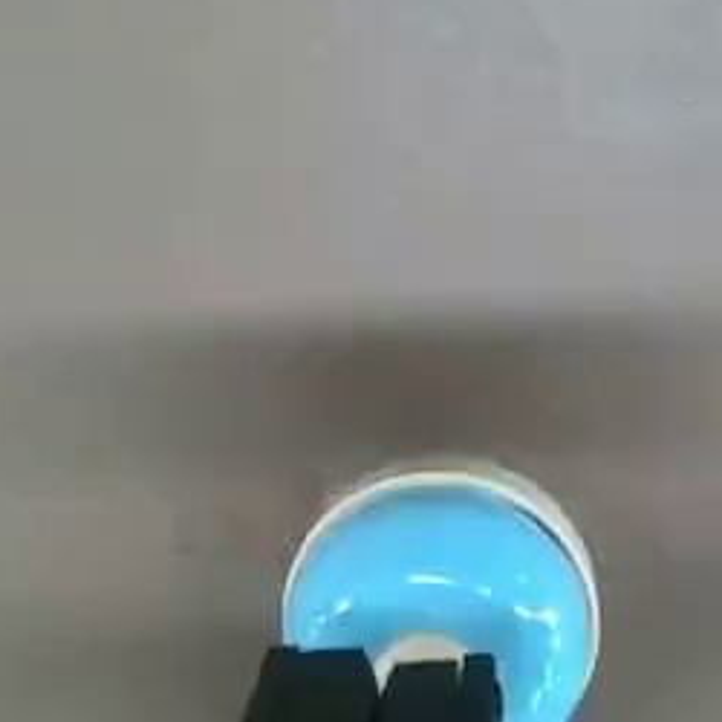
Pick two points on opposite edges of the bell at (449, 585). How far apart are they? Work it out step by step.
True size ≈ 5.9 cm
Edges: (322, 516), (593, 664)
Apparent size = sqrt((593 - 322)^2 + (664 - 516)^2) = 309 px
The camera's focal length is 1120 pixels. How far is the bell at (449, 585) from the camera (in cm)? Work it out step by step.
Distance = focal length * true size / apparent size = 1120 * 5.9 / 309 = 21.4 cm
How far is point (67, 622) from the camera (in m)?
0.23
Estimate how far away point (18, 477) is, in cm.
22.9
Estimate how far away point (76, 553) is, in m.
0.23
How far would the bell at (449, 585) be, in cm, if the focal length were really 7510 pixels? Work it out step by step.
Distance = focal length * true size / apparent size = 7510 * 5.9 / 309 = 143.4 cm
